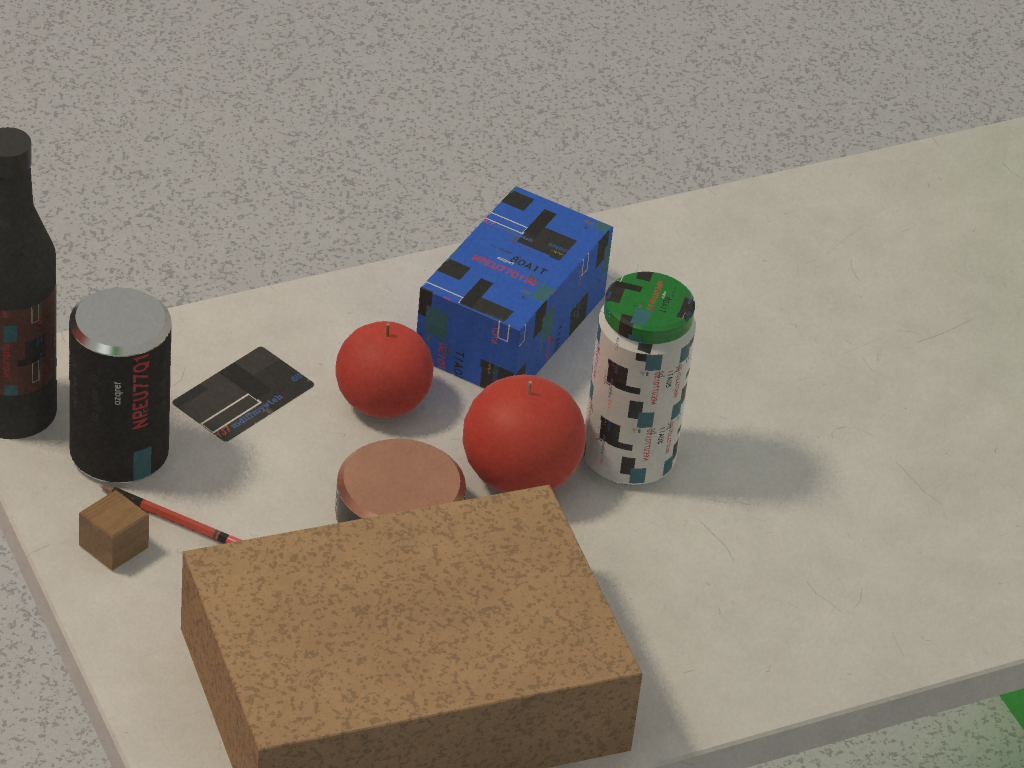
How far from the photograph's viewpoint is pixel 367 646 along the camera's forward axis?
2.22m

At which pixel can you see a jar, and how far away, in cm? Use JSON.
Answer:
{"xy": [639, 378], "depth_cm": 237.6}

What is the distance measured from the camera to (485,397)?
94.59 inches

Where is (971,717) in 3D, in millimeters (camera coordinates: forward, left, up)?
(3275, -415, -301)

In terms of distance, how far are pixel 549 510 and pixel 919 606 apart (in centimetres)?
26.0

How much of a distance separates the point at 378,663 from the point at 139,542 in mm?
227

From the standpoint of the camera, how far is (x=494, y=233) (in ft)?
8.30

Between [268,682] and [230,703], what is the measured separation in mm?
32

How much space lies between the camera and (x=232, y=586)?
2.25 m

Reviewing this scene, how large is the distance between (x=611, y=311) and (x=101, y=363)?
1.089 feet

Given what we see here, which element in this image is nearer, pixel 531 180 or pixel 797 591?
pixel 797 591

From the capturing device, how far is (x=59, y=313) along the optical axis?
3581 millimetres

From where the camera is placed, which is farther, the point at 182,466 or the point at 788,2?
the point at 788,2

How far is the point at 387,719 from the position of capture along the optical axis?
2.18 meters

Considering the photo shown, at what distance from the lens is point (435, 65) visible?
392.6cm

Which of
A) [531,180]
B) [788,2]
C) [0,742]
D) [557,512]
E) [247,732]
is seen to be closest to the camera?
[247,732]

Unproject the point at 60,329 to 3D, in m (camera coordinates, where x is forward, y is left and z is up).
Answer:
(3.564, 0.444, 0.054)

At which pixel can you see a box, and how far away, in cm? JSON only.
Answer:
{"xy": [412, 642], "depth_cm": 222.6}

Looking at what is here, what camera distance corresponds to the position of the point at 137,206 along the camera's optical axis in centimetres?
371.2
